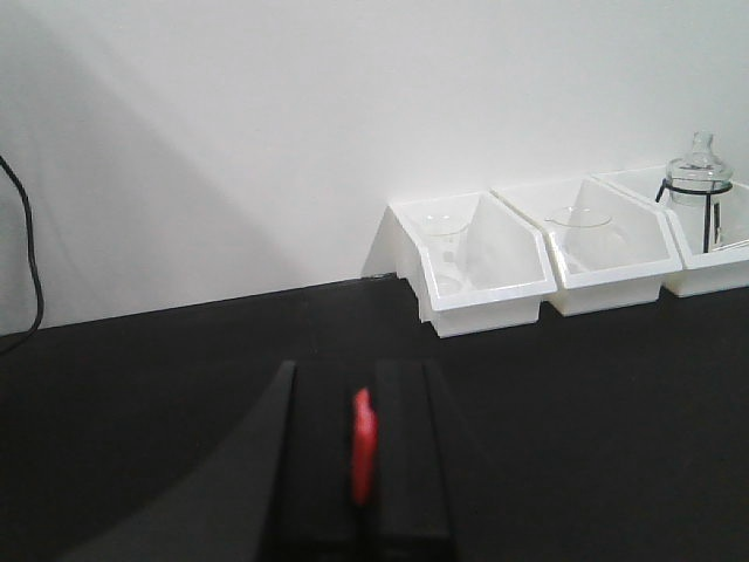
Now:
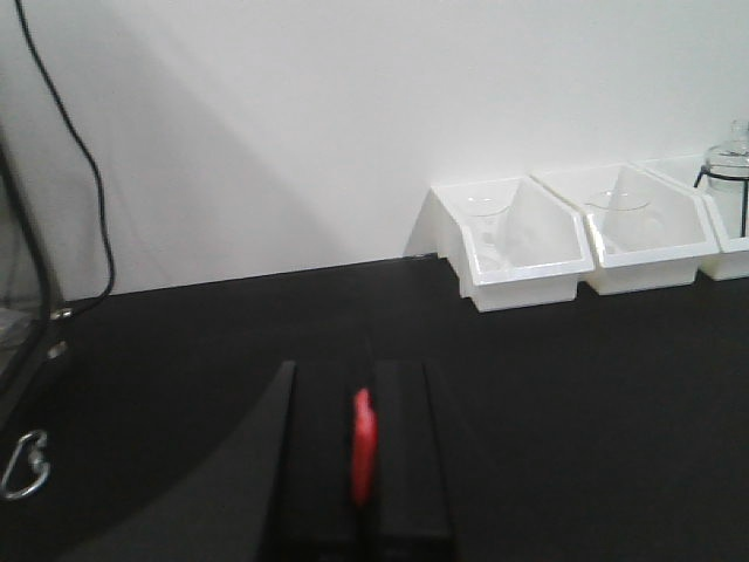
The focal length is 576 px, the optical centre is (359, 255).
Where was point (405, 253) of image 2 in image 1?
[363, 273]
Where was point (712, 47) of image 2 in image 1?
[669, 57]
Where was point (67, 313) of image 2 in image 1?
out of view
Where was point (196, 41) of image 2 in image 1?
[129, 53]
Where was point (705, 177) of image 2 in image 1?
[666, 191]
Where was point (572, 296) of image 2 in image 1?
[535, 318]
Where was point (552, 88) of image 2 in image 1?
[510, 101]
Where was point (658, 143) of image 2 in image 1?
[618, 156]
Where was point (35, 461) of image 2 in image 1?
out of view
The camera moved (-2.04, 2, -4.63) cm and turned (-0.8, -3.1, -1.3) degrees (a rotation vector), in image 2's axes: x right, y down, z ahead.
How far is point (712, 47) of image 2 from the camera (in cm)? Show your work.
In image 1: (669, 57)
Lens distortion: small
Without the rotation = (669, 57) rotated by (0.8, 3.1, 1.3) degrees = (717, 49)
Shift in x = 717 - 712 = 5 px, too small to triangulate
Estimated depth: about 86.1 cm
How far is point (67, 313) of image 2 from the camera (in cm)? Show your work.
In image 1: out of view, so can't triangulate
Estimated depth: about 75.1 cm
